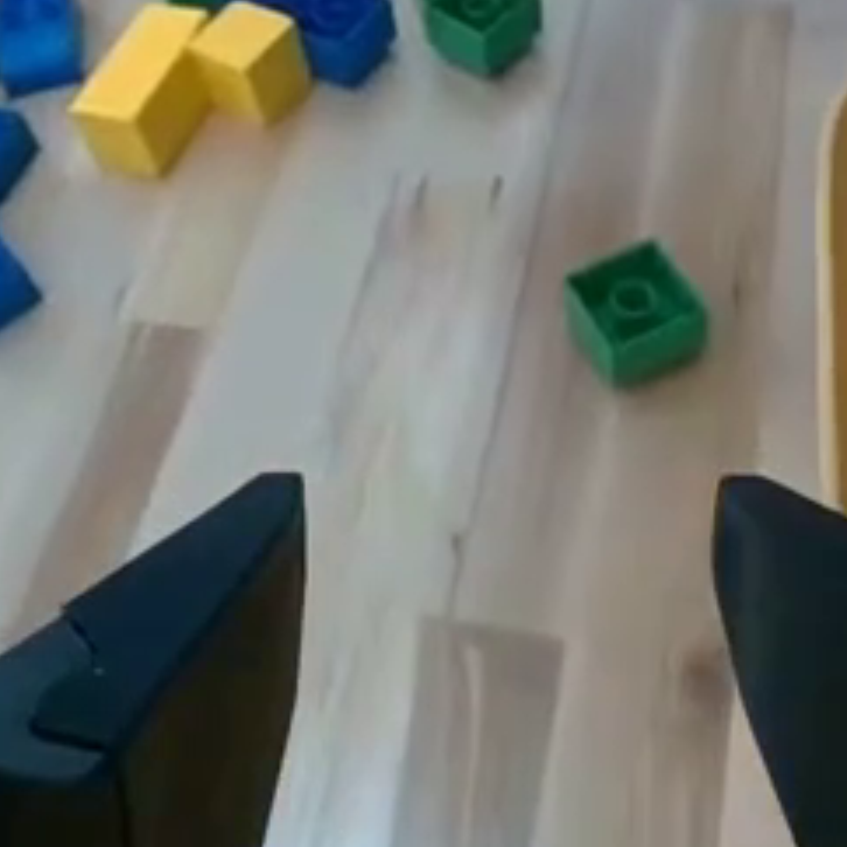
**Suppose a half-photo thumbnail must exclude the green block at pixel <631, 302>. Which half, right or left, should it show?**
left

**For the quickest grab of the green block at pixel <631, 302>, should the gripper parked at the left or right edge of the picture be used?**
right

